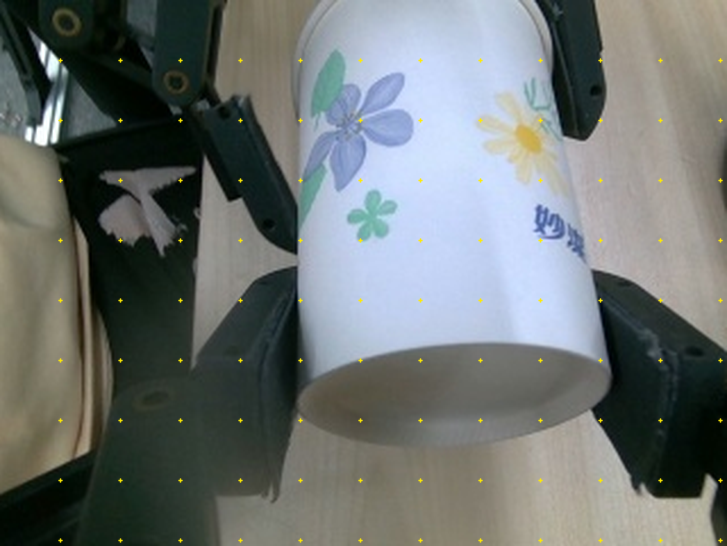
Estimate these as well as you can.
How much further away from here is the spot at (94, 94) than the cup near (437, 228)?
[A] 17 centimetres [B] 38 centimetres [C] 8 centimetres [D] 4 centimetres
B
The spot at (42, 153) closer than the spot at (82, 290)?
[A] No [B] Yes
A
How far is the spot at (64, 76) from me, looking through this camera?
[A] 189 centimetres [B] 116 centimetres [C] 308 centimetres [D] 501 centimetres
B
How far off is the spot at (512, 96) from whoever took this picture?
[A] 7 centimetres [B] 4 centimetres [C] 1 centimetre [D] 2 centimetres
A
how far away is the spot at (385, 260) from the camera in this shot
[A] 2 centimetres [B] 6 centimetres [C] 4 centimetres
B
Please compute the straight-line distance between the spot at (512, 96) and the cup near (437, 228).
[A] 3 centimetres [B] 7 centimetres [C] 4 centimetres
A
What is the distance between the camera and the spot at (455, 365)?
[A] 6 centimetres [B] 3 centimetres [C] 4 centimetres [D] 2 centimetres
A
